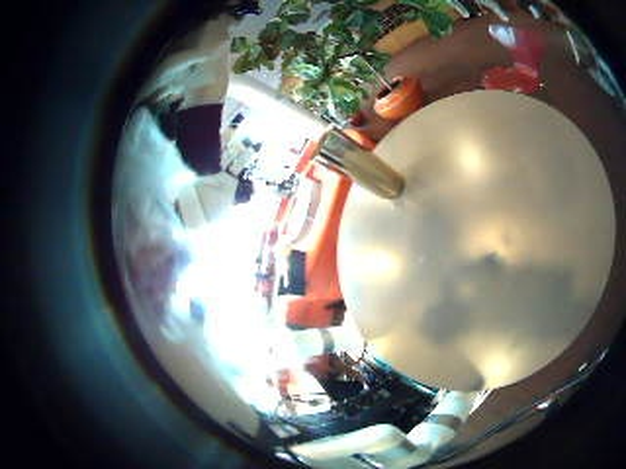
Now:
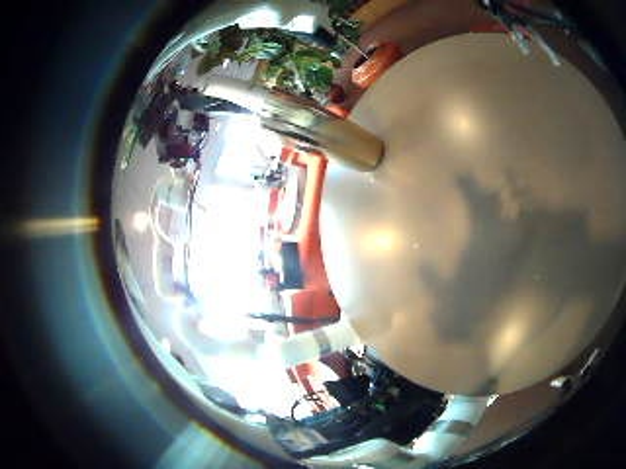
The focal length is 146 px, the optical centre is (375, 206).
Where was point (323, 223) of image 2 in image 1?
[342, 239]
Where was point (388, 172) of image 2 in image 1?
[404, 203]
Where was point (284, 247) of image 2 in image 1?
[292, 254]
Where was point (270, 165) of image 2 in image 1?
[283, 173]
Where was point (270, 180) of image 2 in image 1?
[281, 188]
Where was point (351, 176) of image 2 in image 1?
[371, 201]
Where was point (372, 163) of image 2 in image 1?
[392, 193]
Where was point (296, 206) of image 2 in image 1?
[306, 217]
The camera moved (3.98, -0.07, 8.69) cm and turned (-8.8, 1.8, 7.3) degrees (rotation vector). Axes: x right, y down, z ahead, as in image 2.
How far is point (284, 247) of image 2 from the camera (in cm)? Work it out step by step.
In image 1: (292, 254)
Lens distortion: too large to triangulate
Depth ~ 98.0 cm
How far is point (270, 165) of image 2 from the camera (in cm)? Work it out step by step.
In image 1: (283, 173)
Lens distortion: too large to triangulate
Depth ~ 437.1 cm
